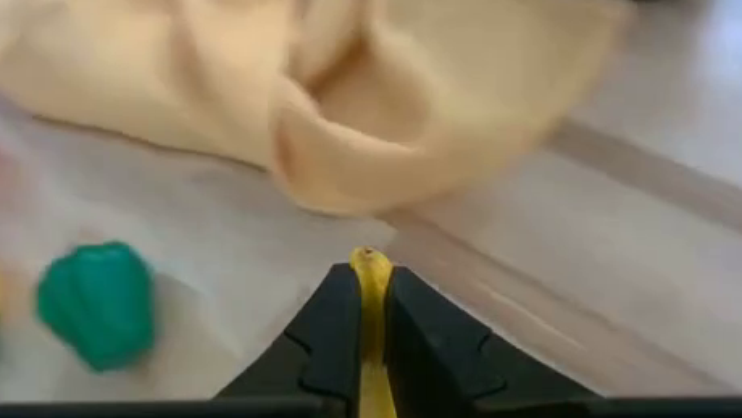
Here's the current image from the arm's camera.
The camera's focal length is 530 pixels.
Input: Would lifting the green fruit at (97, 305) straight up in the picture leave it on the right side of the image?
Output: no
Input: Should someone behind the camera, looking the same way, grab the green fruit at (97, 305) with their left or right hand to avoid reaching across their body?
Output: left
